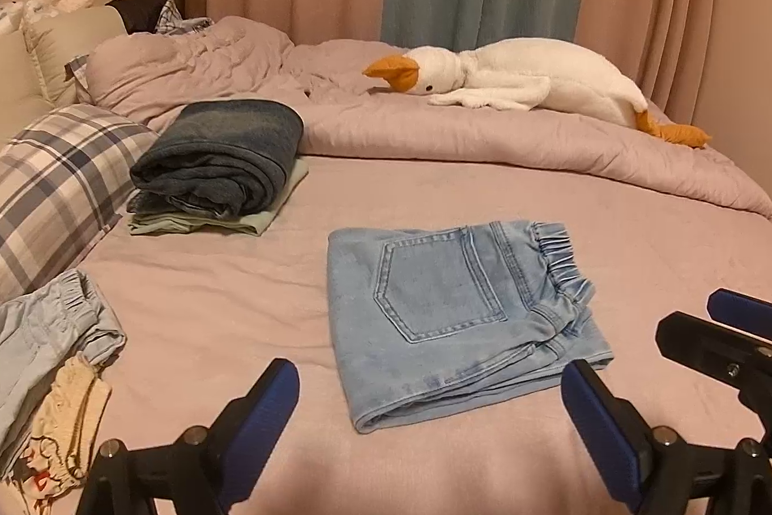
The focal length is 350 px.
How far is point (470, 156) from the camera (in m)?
0.545
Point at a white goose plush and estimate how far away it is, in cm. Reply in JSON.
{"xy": [513, 72], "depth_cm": 65.8}
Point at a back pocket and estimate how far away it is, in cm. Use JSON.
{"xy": [434, 289], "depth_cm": 29.1}
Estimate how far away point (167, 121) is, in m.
0.451
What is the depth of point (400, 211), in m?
0.423
